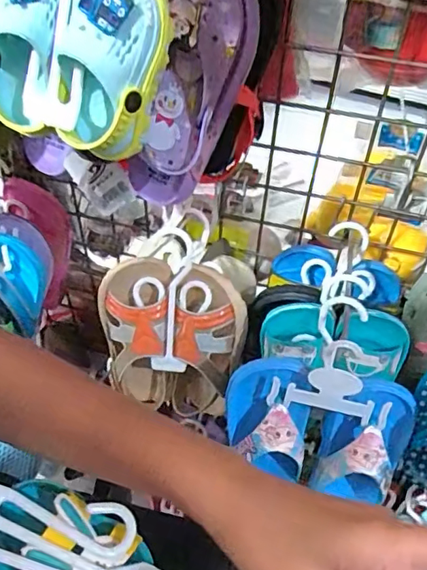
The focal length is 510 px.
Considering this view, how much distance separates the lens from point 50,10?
34.3 centimetres

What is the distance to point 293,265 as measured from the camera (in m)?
0.63

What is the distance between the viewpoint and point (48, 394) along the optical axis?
0.30m

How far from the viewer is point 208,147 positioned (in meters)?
0.48

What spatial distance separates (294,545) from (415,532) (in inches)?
2.02

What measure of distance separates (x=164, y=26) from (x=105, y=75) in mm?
49

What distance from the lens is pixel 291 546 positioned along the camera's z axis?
0.710 ft

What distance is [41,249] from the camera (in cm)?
64.9

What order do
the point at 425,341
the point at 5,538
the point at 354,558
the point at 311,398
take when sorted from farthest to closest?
the point at 425,341, the point at 311,398, the point at 5,538, the point at 354,558

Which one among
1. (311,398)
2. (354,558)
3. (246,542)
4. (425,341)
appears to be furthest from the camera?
(425,341)

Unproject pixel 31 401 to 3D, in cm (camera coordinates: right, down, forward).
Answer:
(-10.8, 7.0, 30.3)

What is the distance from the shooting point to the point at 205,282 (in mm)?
567

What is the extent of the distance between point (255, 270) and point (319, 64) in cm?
24.0

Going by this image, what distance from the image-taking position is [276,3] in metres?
0.45

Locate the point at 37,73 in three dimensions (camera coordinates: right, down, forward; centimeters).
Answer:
(-11.9, -14.1, 36.8)

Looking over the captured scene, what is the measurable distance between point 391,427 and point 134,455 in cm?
31.2

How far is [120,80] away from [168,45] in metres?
0.04

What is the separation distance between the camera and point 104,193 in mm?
523

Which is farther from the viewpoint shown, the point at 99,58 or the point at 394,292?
the point at 394,292

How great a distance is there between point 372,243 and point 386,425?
22.6 centimetres

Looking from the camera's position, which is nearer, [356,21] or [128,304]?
[356,21]

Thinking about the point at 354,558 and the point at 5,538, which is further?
the point at 5,538

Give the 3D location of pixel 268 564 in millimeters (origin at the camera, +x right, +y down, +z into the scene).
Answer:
(24, 125, 217)
